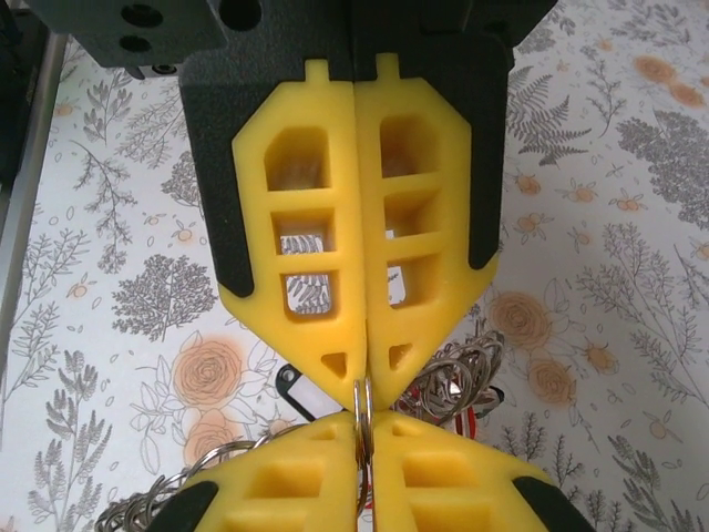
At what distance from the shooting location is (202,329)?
10.34 inches

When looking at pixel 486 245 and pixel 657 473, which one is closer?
pixel 486 245

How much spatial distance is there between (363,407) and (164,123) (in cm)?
33.4

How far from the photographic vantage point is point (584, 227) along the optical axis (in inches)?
12.58

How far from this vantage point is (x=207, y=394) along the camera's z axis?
0.802 feet

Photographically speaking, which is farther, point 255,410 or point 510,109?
point 510,109

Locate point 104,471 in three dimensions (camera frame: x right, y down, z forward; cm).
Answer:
(-13.1, 10.7, 22.2)

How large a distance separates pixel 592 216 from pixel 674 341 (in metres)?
0.103

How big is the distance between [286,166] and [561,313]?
25.7 centimetres

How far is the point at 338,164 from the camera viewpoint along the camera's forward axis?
7.2 cm

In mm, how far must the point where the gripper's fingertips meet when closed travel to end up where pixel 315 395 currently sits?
160

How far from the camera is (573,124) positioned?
14.72 inches

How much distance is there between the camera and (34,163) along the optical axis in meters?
0.317

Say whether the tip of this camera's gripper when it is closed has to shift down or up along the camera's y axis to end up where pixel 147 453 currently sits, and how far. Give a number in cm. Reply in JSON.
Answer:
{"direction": "down", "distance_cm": 6.4}

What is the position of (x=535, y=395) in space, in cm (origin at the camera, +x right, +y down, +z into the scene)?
(10.6, 7.7, 25.6)

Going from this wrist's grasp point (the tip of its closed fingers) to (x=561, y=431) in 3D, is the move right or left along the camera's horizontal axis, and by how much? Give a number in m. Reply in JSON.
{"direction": "right", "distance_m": 0.116}

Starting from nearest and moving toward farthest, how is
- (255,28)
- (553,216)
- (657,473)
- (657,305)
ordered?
(255,28) < (657,473) < (657,305) < (553,216)

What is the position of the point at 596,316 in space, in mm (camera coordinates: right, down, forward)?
(158, 34, 284)

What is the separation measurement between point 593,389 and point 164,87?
396 millimetres

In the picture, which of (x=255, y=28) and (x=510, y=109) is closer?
(x=255, y=28)

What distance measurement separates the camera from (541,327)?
27.8 centimetres

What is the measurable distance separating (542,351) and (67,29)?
0.274 metres

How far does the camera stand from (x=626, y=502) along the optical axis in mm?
230

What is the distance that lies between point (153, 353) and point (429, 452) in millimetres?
227

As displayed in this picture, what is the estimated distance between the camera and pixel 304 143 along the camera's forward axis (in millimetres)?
74

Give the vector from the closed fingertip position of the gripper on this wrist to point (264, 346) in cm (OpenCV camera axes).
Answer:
(-5.7, 1.3, 16.6)

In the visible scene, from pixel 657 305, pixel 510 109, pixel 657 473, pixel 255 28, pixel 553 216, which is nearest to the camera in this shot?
pixel 255 28
